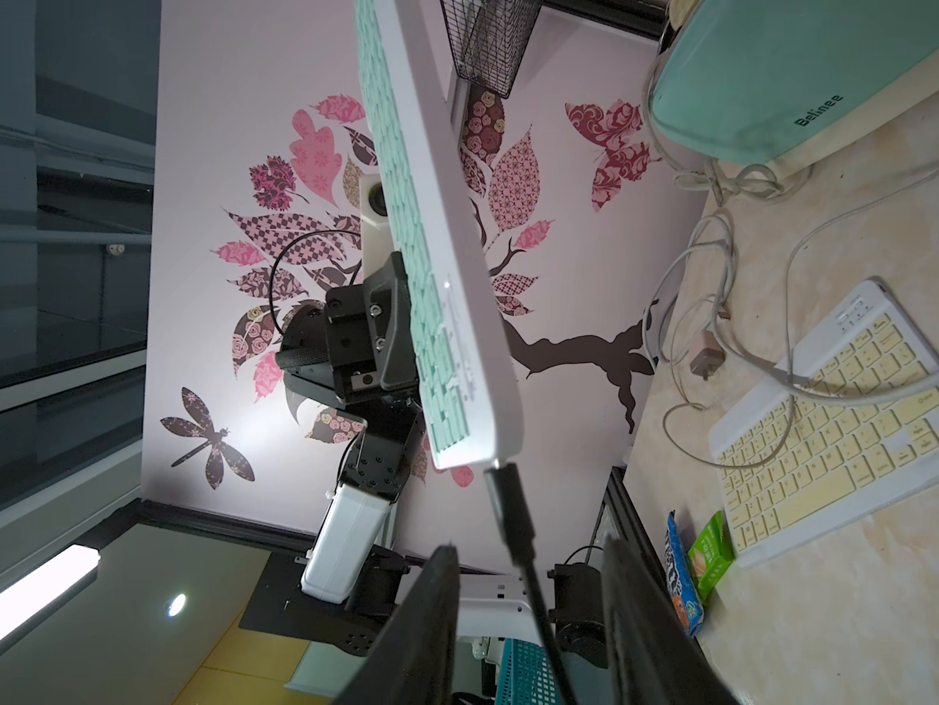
1. Determine whether the keyboard at (858, 456) is within 600 millimeters of the end-effector fingertips. Answer yes or no.
yes
